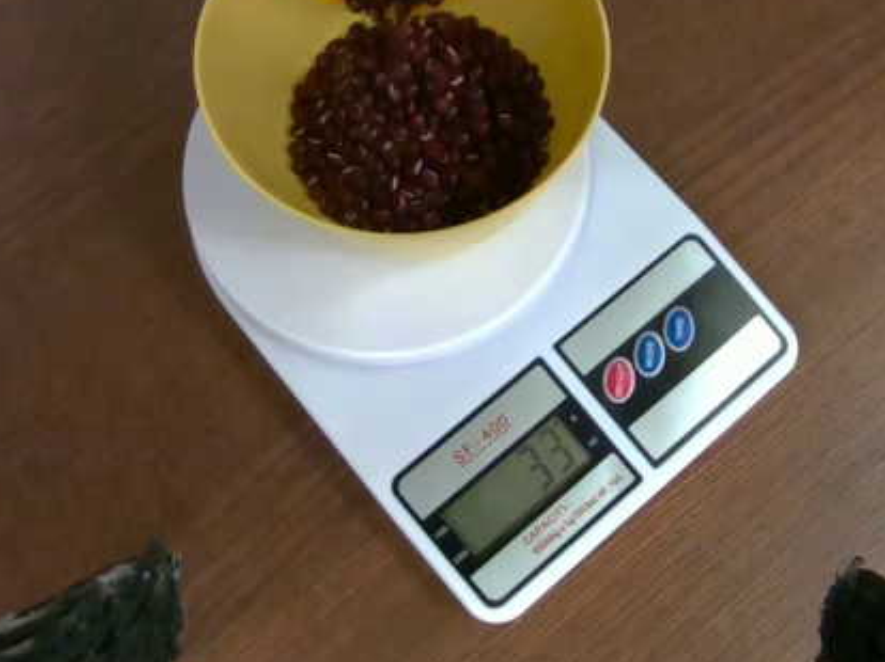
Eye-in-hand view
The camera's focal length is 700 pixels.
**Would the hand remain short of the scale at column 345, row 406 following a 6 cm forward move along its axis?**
yes

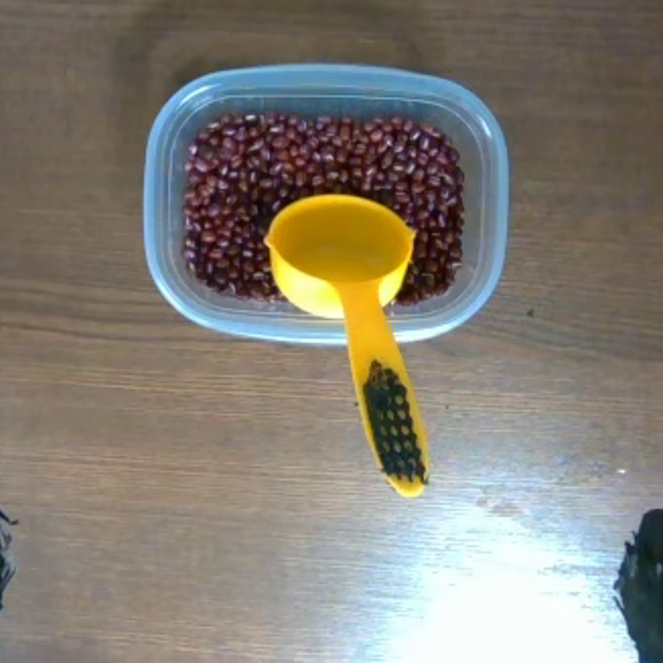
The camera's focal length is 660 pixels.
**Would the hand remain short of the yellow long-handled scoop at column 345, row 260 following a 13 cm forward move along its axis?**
yes

